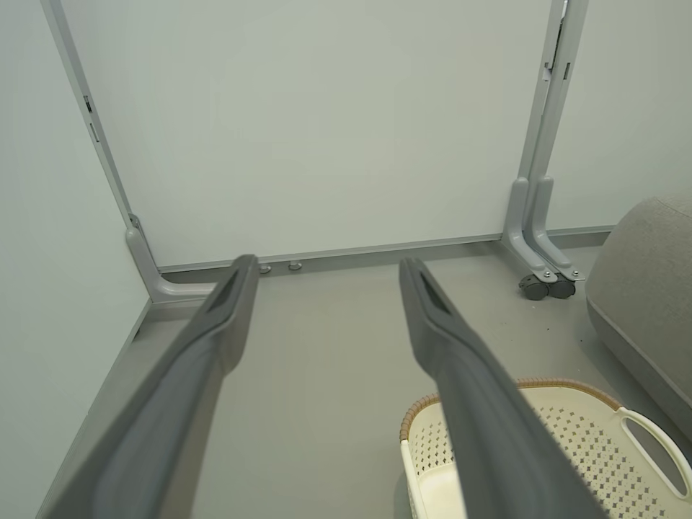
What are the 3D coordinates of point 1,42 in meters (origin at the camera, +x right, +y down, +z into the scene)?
(-0.452, -0.287, 0.399)

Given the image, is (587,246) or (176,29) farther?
(587,246)

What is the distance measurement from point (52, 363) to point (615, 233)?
0.93 m

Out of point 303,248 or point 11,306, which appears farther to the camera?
point 303,248

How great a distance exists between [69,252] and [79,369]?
18.7cm

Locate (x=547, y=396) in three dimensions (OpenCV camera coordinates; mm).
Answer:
(281, 190, 513)

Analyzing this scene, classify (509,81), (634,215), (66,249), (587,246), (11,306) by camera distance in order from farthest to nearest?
1. (587,246)
2. (509,81)
3. (634,215)
4. (66,249)
5. (11,306)

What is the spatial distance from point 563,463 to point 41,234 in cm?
62.4

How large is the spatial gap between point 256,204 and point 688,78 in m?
1.05

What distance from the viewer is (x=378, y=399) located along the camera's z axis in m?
0.66

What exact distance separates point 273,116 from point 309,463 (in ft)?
2.18

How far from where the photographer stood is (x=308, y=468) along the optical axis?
1.846ft

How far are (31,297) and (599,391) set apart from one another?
0.77 metres

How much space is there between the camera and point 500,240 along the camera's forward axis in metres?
1.00

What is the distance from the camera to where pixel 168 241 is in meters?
0.85

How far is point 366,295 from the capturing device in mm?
911

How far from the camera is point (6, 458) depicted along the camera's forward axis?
1.235 feet

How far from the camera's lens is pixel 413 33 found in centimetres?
69.8

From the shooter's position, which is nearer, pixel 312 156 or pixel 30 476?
pixel 30 476

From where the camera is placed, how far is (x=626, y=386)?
67.2cm

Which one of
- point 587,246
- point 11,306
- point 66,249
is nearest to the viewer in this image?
point 11,306

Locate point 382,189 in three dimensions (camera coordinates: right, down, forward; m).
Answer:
(0.090, -0.172, 0.870)

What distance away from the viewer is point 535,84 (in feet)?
2.60
